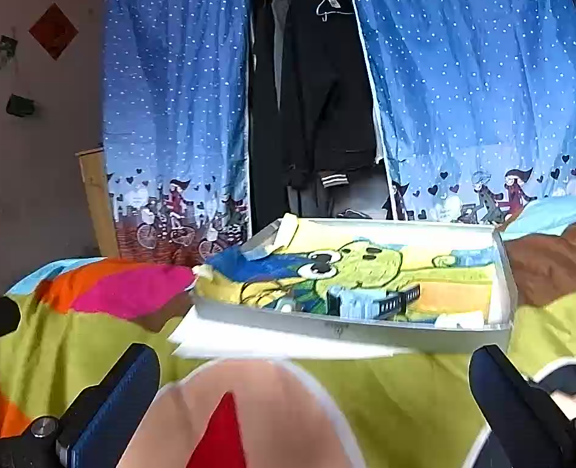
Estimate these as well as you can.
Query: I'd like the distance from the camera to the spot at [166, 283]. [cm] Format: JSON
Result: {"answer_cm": 64.7}
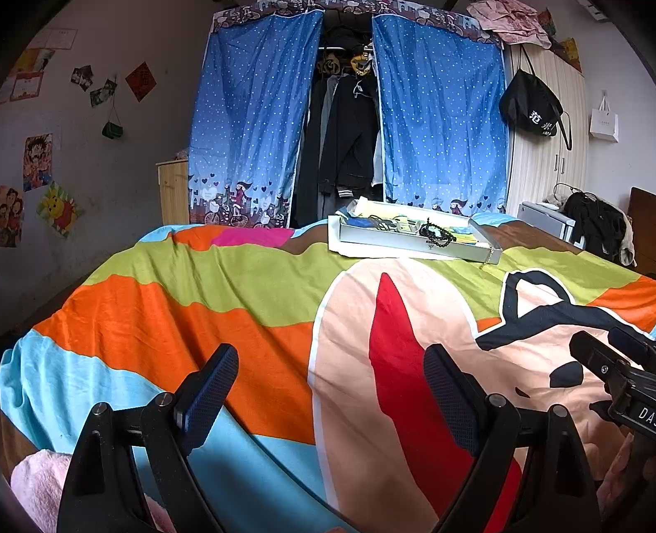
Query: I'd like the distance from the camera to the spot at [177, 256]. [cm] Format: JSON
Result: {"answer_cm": 48.8}
